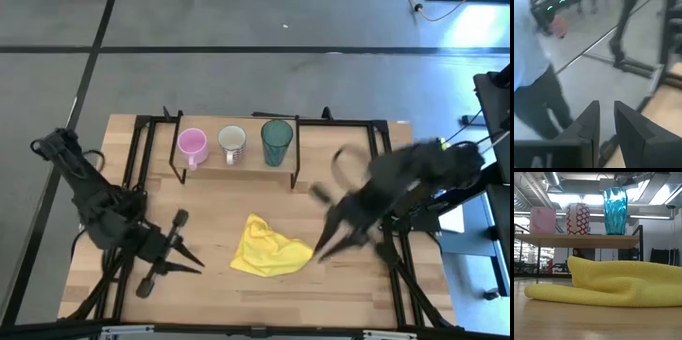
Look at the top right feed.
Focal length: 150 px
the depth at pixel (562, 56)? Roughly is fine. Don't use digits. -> two hundred eighty-eight centimetres
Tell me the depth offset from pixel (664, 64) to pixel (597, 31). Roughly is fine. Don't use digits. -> two hundred seventy-five centimetres
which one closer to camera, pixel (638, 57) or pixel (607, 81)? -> pixel (607, 81)
